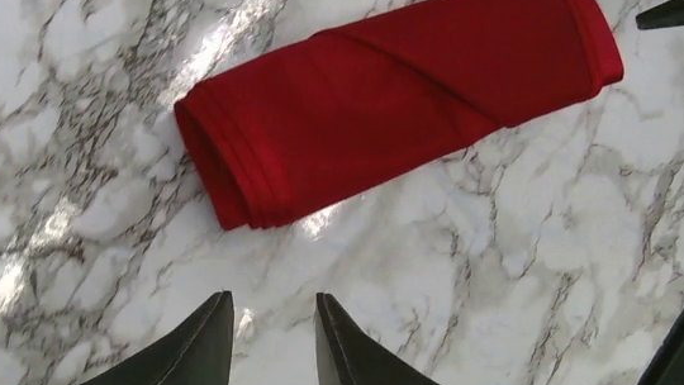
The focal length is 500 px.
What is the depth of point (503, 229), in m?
0.313
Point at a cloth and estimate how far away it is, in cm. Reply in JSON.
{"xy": [340, 112], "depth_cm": 23.4}
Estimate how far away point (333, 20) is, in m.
0.262
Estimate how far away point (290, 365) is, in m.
0.270
